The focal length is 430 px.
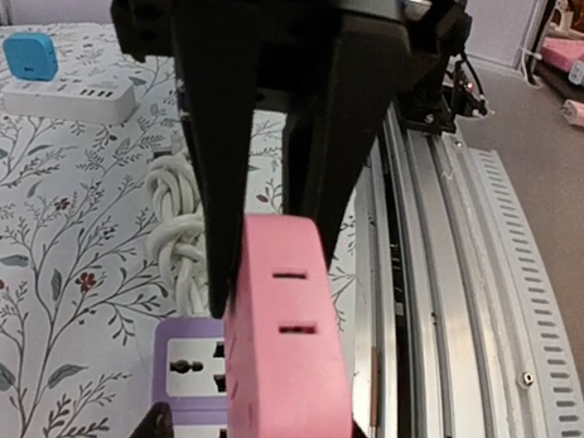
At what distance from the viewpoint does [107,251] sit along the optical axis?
0.292m

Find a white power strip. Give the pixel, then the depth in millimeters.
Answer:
(68,100), 394 millimeters

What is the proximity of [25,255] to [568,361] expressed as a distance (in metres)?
0.410

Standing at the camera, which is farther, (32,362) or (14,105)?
(14,105)

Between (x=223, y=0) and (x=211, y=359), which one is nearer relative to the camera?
(x=223, y=0)

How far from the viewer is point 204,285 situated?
11.02 inches

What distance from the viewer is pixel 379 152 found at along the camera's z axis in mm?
445

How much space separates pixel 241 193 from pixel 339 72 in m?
0.038

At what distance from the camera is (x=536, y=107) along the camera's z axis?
0.574m

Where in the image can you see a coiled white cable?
[174,222]

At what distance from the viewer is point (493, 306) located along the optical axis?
11.55 inches

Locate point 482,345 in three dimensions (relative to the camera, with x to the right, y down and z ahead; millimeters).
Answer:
(134, 88, 273)

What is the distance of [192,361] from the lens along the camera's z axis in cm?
21.0

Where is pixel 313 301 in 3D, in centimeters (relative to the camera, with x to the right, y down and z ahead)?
(0.4, 1.6, 8.2)

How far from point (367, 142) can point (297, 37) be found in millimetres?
34

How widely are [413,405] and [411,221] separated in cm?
15.8

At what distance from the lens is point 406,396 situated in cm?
25.7

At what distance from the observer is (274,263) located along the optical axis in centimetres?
8.8

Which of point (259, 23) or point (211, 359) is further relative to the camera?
point (211, 359)
